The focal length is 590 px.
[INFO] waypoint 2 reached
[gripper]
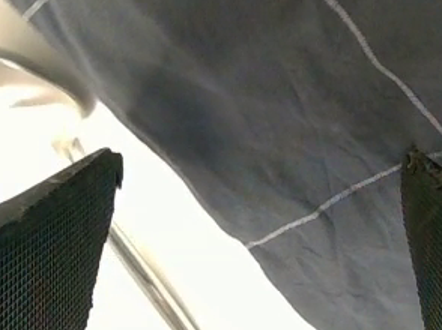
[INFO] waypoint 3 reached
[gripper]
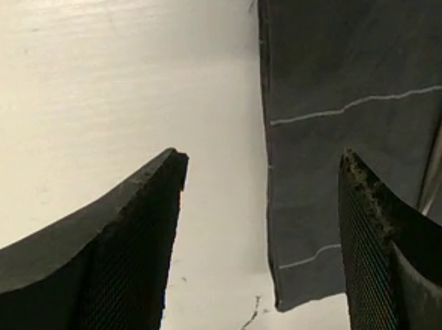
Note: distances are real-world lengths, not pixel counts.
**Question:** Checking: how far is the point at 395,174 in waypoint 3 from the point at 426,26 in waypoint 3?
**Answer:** Roughly 8 centimeters.

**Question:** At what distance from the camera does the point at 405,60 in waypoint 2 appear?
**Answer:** Somewhere near 12 centimeters.

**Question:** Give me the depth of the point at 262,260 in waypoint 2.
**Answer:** The depth is 19 centimeters.

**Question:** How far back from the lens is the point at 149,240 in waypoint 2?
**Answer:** Its depth is about 22 centimeters.

